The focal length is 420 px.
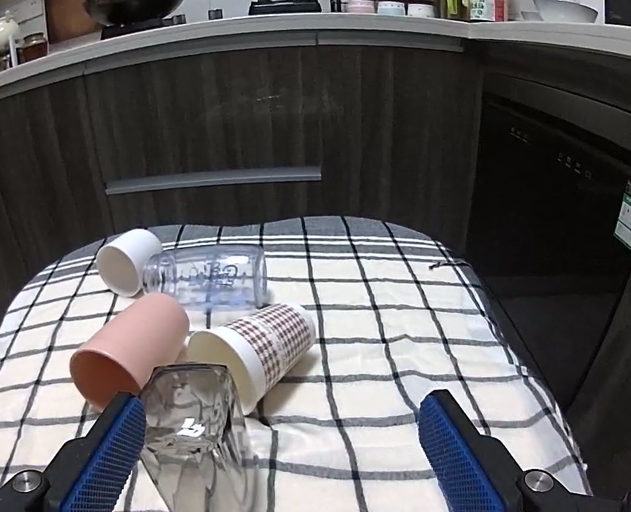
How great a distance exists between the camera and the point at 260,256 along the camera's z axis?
0.418m

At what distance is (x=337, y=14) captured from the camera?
2.776 ft

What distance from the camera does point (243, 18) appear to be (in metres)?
0.841

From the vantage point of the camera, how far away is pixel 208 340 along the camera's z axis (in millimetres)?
297

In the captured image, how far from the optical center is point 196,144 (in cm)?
100.6

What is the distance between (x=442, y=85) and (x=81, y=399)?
99.6 centimetres

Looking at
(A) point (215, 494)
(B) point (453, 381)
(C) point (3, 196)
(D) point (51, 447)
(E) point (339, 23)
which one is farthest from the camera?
(C) point (3, 196)

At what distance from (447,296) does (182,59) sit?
832mm

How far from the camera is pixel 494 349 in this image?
14.67 inches

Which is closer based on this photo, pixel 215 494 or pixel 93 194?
pixel 215 494

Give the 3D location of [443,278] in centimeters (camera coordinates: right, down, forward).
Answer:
(15.5, 2.6, 48.6)

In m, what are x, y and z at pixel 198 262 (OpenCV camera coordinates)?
(-0.118, 0.006, 0.410)

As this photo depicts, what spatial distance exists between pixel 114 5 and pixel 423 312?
119.4cm

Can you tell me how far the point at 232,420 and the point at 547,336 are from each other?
2.304 feet

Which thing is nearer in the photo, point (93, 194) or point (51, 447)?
point (51, 447)

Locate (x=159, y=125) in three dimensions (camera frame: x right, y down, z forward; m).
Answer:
(-0.393, -0.342, 0.974)

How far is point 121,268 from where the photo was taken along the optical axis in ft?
1.462

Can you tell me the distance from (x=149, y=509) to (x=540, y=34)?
2.734 feet

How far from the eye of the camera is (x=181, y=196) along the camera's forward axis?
106.9 centimetres

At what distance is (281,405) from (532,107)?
71.8 centimetres

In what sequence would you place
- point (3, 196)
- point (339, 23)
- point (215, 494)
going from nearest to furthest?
1. point (215, 494)
2. point (339, 23)
3. point (3, 196)

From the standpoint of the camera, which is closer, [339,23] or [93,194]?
[339,23]

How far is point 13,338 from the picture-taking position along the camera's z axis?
1.252 ft
